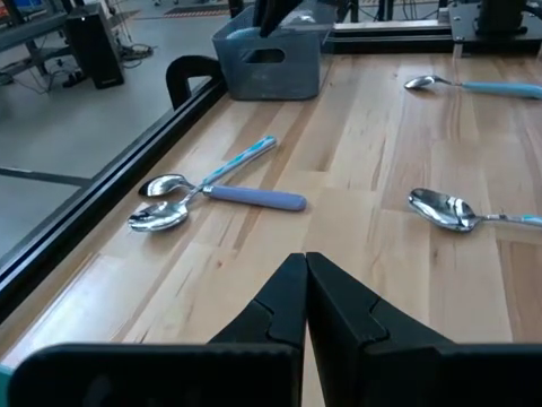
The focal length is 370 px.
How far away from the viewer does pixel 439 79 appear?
0.466 metres

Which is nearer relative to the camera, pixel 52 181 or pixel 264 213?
pixel 264 213

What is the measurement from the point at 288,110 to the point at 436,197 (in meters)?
0.240

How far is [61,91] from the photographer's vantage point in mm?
3389

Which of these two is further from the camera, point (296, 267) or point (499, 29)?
point (499, 29)

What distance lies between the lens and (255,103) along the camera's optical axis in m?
0.487

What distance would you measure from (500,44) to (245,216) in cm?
45.7

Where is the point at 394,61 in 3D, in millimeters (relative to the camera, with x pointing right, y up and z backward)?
(185, 212, -545)

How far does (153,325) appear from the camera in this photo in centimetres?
23.6

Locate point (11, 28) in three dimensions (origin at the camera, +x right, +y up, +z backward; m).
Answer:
(-2.181, 1.468, -3.081)

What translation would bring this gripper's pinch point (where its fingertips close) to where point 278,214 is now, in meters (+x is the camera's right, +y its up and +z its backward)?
(-0.005, 0.011, -0.198)

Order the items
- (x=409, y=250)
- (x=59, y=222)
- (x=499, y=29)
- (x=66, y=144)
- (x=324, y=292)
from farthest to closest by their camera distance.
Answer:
1. (x=66, y=144)
2. (x=499, y=29)
3. (x=59, y=222)
4. (x=409, y=250)
5. (x=324, y=292)

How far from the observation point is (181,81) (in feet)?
1.797

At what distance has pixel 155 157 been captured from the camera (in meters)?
0.398

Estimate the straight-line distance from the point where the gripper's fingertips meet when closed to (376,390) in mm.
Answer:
56

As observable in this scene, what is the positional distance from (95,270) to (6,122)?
3419 mm

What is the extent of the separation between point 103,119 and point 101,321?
2889mm

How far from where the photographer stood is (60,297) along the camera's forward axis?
10.41 inches

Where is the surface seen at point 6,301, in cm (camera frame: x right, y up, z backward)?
(-18.7, -6.9, -25.7)

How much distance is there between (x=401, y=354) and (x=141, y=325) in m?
0.224

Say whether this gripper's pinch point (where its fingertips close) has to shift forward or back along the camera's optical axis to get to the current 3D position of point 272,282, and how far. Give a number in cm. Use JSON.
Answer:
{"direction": "back", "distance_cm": 2.7}

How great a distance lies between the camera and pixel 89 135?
2582mm

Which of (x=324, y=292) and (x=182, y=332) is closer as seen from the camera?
(x=324, y=292)

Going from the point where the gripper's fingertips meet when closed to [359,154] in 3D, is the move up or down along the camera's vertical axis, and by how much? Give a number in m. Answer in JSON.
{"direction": "up", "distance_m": 0.069}

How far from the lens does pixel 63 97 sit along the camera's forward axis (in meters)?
3.249

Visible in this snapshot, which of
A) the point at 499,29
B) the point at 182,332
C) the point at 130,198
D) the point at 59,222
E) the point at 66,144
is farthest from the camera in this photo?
the point at 66,144

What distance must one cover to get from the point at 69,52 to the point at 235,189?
4078mm
